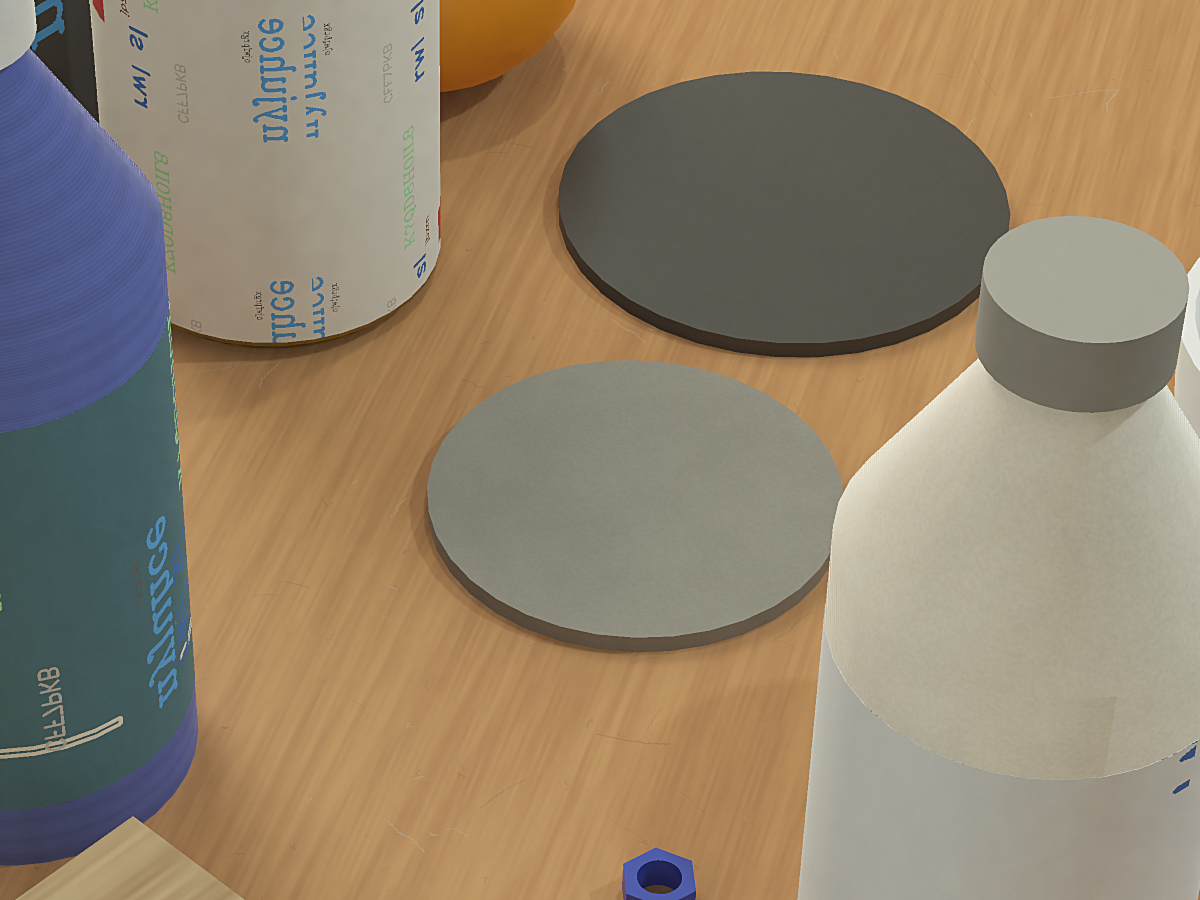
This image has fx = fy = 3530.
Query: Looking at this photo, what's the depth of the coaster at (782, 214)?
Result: 80.6 centimetres
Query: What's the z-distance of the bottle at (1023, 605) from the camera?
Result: 52.1 centimetres
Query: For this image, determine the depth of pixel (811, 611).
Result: 71.3 centimetres
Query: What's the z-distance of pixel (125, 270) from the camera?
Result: 58.8 centimetres
